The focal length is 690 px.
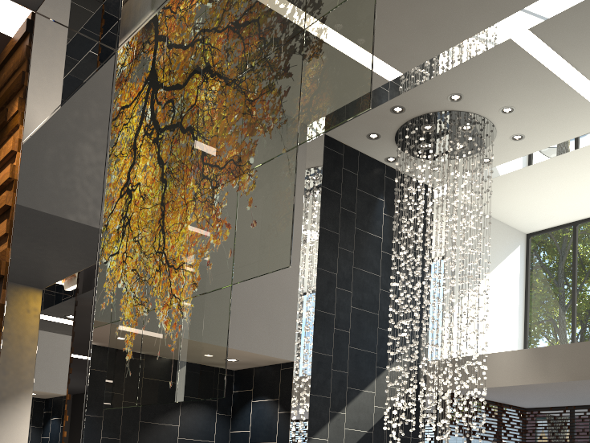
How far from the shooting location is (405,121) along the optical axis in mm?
9548

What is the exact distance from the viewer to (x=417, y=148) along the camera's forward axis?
10.2m

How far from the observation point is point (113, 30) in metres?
2.68

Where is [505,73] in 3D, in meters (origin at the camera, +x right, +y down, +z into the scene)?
(2.34, -1.57, 8.49)

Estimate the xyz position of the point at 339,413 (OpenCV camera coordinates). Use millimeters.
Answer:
(595, 2480, 8908)

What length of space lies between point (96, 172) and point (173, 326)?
1.43 metres

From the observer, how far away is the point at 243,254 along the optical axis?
11.4 feet

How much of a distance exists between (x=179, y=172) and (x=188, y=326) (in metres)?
0.96

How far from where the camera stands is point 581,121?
9.32 metres

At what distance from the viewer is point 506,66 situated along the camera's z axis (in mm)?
8366

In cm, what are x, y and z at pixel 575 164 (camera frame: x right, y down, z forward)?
(393, -75, 1036)

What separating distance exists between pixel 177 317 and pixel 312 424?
522 centimetres

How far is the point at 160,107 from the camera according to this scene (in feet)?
15.1

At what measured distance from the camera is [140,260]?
4336 millimetres

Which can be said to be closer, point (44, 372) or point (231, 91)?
point (44, 372)

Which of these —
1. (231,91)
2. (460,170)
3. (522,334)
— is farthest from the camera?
(522,334)

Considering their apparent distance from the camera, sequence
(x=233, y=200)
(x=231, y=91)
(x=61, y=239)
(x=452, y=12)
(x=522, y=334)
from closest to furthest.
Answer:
(x=61, y=239) → (x=233, y=200) → (x=231, y=91) → (x=452, y=12) → (x=522, y=334)

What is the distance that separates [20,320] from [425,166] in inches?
321

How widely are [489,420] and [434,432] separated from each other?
1285mm

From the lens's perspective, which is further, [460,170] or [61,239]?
[460,170]

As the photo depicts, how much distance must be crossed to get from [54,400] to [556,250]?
1137 cm

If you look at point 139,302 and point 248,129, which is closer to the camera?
point 248,129

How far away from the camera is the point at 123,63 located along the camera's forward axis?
526 cm
